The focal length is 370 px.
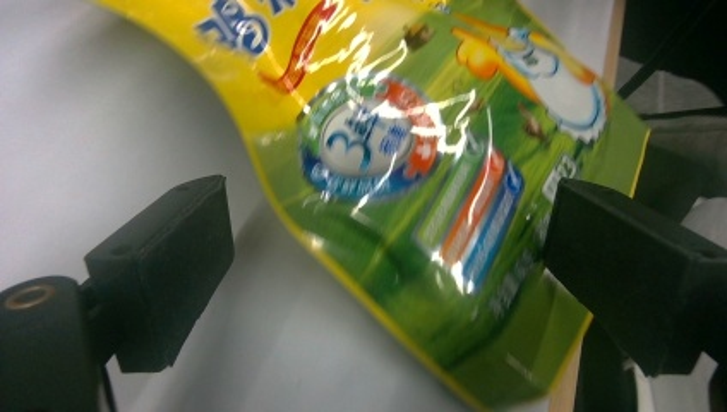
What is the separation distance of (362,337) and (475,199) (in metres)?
0.047

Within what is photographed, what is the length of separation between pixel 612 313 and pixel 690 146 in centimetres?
35.2

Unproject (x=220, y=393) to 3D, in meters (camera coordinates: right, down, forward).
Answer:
(-0.034, 0.044, 0.086)

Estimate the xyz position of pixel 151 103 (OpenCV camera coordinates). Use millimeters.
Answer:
(-67, -32, 117)

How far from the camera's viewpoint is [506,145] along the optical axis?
4.01 inches

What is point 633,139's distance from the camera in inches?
5.02

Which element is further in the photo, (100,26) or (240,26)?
(100,26)

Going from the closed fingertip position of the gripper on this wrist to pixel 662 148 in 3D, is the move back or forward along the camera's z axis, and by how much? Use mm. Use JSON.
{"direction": "forward", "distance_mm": 202}

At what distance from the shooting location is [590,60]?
18.4cm

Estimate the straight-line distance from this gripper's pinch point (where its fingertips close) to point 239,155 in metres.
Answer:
0.052

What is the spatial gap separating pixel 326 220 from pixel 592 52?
0.580ft

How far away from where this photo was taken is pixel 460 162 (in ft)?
0.318

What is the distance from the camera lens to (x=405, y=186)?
94 millimetres

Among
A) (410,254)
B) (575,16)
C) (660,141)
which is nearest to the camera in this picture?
(410,254)

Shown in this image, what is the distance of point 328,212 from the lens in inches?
3.64

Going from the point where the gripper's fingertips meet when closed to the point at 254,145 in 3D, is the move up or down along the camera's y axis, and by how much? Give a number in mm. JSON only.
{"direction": "up", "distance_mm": 18}

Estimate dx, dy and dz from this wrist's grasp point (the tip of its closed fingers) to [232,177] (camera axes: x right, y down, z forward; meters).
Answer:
(-0.049, -0.011, 0.000)

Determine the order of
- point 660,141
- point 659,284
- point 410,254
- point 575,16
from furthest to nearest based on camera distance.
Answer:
1. point 660,141
2. point 575,16
3. point 410,254
4. point 659,284

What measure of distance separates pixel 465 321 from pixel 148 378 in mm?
74

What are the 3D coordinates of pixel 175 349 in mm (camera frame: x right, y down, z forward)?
(-36, 27, 70)

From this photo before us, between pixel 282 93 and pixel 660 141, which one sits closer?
pixel 282 93

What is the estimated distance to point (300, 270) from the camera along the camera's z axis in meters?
0.104

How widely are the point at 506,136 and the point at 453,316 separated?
0.051 metres

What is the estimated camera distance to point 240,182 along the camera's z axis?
0.112 meters

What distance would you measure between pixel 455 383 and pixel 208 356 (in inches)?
2.38

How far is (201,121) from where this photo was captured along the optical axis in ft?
0.389
